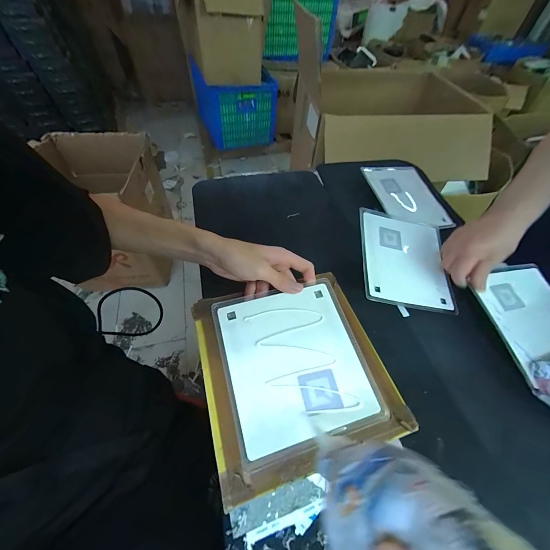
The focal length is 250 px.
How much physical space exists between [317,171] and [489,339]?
0.486 m

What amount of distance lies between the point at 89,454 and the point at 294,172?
2.128 ft

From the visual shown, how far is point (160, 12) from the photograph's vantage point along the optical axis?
1.860 m

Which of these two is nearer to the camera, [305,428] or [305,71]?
[305,428]

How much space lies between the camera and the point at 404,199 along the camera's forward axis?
50.9 cm

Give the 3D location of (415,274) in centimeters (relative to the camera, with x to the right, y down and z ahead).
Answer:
(22.7, -0.1, 40.8)

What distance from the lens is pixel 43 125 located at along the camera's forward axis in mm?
1299

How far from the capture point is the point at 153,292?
1.184m

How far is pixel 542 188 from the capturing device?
0.324 m

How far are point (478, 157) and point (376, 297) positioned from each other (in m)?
0.711

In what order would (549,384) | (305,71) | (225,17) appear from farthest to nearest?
(225,17), (305,71), (549,384)

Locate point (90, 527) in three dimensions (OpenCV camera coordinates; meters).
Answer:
(-0.237, 0.324, 0.326)

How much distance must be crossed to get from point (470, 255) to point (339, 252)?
24.5cm

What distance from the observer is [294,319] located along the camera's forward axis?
0.308m

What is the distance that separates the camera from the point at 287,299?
321 mm

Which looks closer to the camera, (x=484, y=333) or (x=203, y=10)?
(x=484, y=333)

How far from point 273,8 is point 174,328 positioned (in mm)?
2049

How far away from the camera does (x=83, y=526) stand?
0.322 m

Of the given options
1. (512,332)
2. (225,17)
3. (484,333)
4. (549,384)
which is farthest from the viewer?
(225,17)

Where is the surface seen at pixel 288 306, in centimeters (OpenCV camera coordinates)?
(1.7, 4.0, 31.6)

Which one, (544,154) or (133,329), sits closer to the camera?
(544,154)

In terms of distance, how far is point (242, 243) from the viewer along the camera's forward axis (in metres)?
0.318

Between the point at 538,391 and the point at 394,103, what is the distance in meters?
1.006
